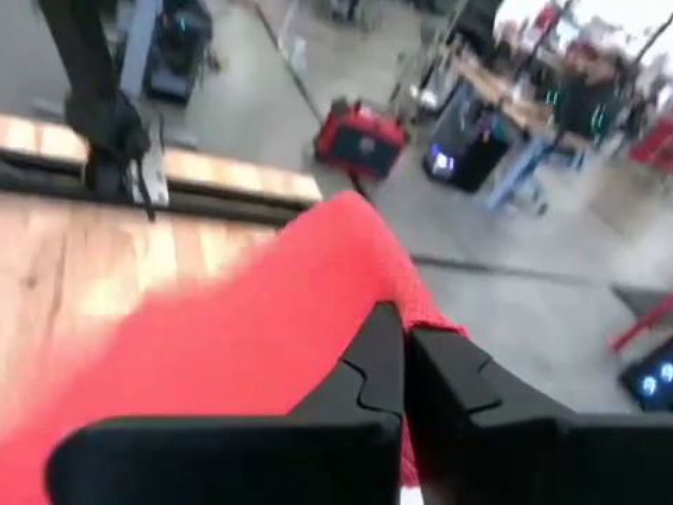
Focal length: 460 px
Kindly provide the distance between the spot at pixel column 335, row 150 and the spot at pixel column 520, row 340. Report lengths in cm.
148.8 cm
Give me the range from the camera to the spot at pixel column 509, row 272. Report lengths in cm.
286.7 cm
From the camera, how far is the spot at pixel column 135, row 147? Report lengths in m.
0.623 m
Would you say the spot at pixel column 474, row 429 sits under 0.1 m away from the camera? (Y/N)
Y
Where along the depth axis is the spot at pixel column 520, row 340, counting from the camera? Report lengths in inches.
93.4 in
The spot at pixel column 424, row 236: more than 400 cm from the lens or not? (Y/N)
N
